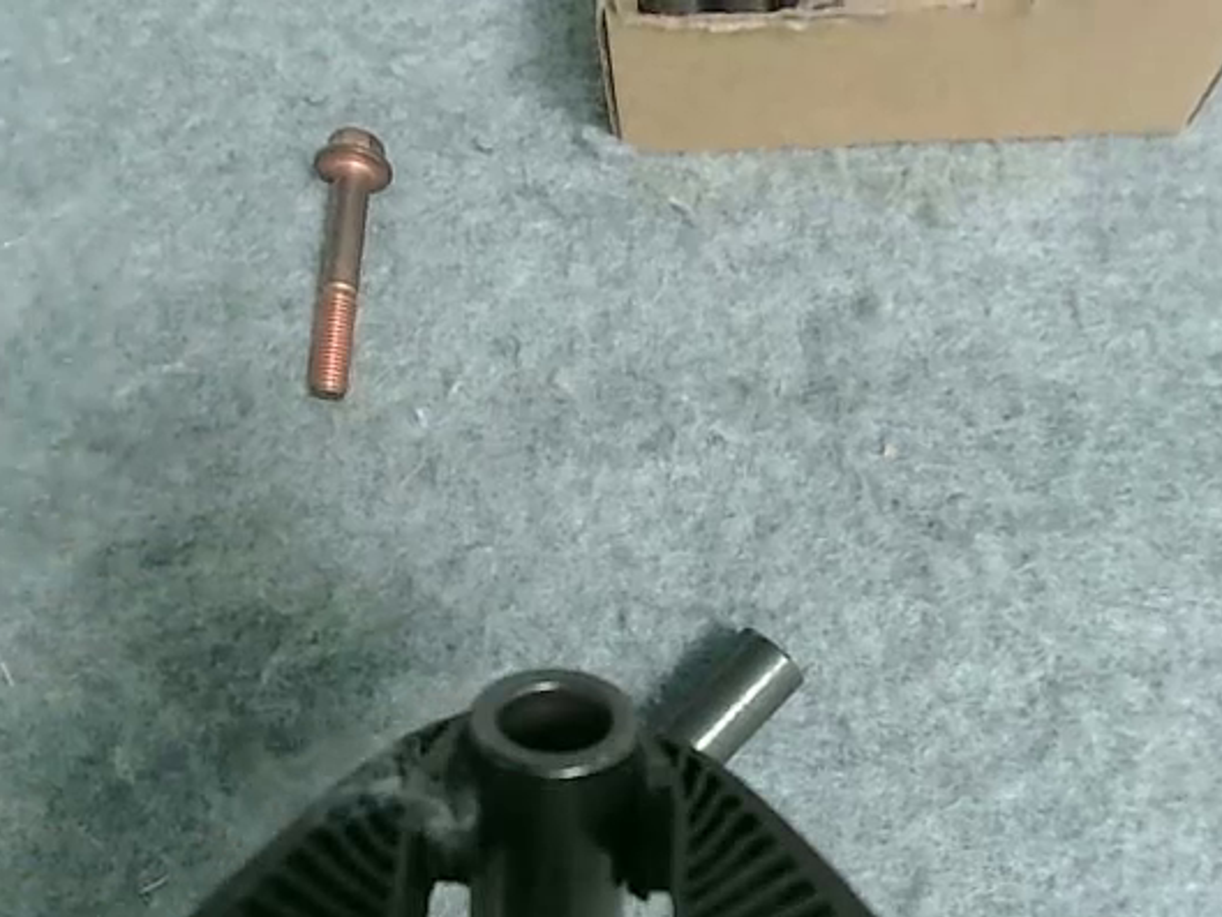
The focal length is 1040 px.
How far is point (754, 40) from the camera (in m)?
0.258
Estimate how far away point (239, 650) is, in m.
0.248
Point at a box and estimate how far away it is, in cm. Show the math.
Location: (925, 79)
Opposite edges: (604, 76), (1220, 76)
Span in pixels = 1220 - 604 = 616 px
Actual span ~ 15.7 cm
Distance = focal length * actual span / span in pixels = 1040 * 15.7 / 616 = 26.5 cm
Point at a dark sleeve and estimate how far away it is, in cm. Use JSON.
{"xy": [548, 844], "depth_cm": 11.3}
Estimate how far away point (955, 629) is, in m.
0.239
